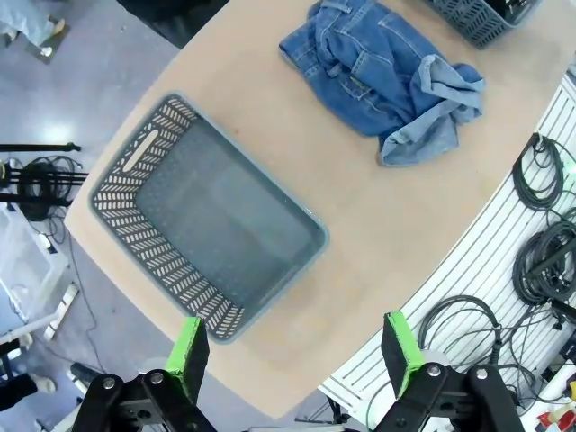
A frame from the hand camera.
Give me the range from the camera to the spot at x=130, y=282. roughly 0.56 m
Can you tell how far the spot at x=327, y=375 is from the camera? roughly 0.54 m
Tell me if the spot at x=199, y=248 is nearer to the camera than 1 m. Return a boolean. true
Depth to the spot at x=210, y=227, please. roughly 0.54 m
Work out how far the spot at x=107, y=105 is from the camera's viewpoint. roughly 1.44 m
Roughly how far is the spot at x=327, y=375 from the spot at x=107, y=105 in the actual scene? roughly 1.60 m
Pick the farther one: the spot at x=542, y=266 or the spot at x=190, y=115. the spot at x=542, y=266
